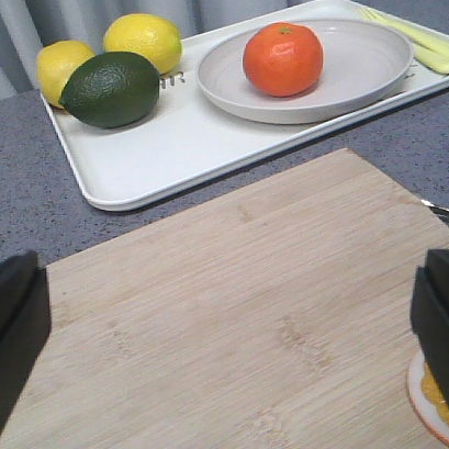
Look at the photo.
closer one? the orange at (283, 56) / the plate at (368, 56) The orange.
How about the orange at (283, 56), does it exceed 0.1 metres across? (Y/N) N.
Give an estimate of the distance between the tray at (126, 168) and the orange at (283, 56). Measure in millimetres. About 160 millimetres.
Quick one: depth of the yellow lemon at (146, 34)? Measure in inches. About 20.7 inches.
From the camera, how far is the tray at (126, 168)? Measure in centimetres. About 42.9 centimetres.
